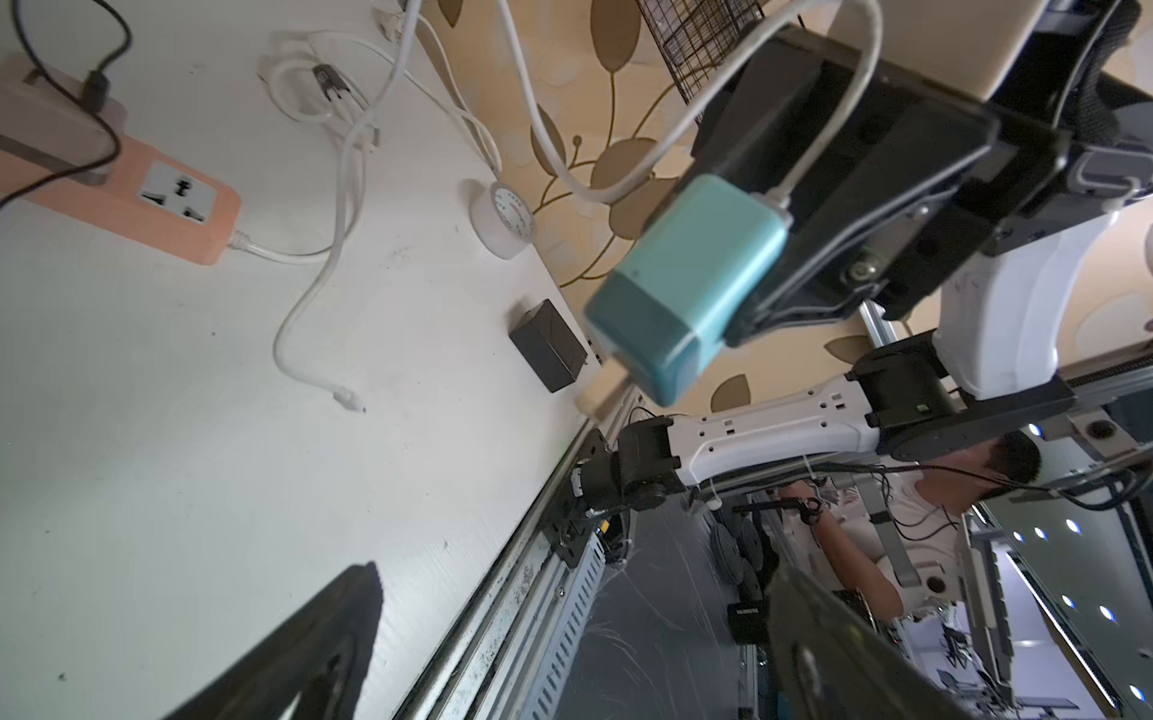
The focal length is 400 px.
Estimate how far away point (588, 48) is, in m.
0.630
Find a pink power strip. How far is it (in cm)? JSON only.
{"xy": [155, 200], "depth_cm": 25.4}
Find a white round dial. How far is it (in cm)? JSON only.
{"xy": [505, 219], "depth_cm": 55.8}
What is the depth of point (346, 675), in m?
0.082
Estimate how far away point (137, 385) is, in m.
0.238
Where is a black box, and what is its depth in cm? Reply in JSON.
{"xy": [549, 344], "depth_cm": 52.9}
